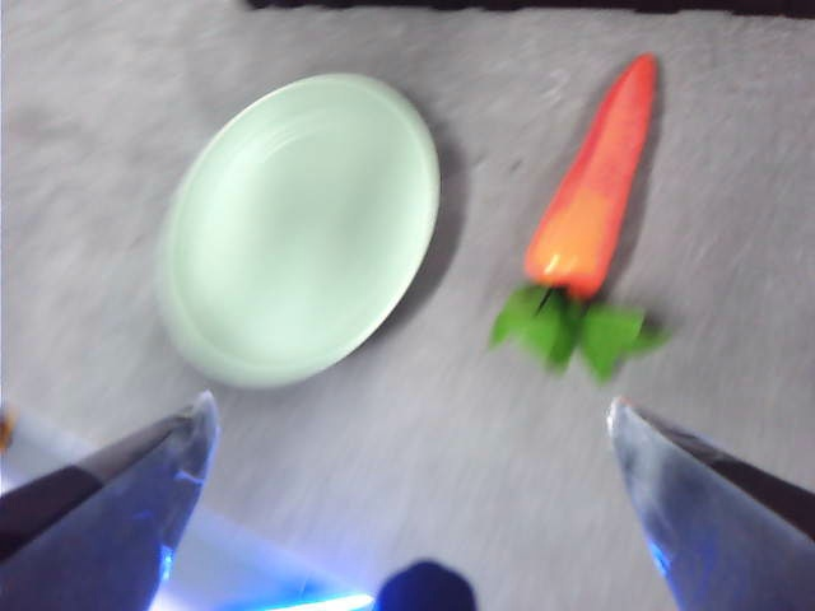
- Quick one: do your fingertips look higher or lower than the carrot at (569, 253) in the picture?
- lower
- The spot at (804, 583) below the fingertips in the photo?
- yes
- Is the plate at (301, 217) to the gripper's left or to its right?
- left
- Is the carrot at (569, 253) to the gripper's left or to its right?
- right
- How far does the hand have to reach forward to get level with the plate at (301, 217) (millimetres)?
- 273 millimetres
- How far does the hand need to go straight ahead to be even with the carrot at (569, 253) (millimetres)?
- 151 millimetres
